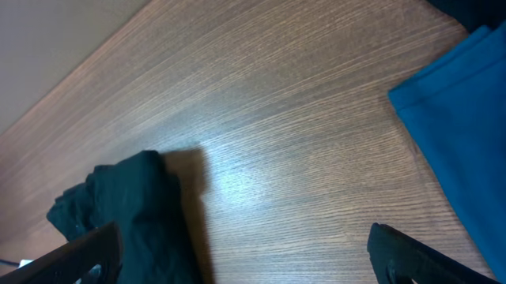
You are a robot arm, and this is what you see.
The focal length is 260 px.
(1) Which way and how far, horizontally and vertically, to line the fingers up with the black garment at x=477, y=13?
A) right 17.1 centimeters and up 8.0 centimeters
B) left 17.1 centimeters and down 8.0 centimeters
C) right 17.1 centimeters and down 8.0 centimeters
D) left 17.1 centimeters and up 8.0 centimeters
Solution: A
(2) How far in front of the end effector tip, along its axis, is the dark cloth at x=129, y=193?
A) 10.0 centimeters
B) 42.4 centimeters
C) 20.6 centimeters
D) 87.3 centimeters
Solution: C
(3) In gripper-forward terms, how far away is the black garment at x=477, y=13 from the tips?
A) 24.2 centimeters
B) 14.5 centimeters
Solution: B
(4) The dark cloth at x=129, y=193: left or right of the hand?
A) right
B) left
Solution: B
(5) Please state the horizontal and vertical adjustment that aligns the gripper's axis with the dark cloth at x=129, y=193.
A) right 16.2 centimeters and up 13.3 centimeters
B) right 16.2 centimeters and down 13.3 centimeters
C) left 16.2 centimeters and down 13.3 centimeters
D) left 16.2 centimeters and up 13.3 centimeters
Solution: C
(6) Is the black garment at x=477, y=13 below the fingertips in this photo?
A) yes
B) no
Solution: B
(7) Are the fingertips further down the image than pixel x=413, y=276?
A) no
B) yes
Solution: A
